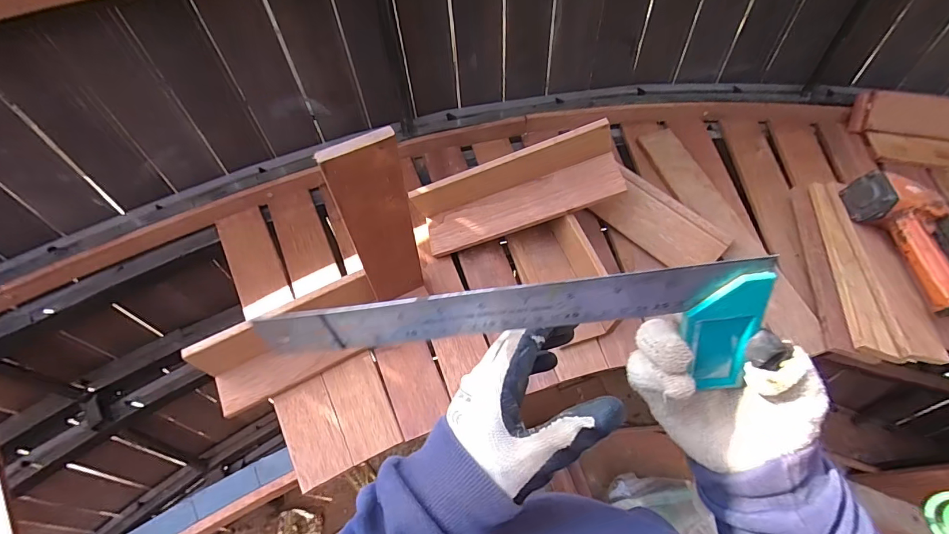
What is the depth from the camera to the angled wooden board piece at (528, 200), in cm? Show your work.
Opposite edges: (428, 233), (617, 163)
Physical size across the view ≈ 26.7 cm
Size in pixels = √((617 − 428)² + (233 − 163)²) = 202 px
Focal length ≈ 430 px
Depth = focal length × physical size / size in pixels = 430 × 26.7 / 202 = 56.8 cm
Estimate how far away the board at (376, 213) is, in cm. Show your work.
Opposite edges: (352, 138), (410, 292)
Physical size across the view ≈ 17.0 cm
Size in pixels = √((410 − 352)² + (292 − 138)²) = 165 px
Depth = focal length × physical size / size in pixels = 430 × 17.0 / 165 = 44.3 cm
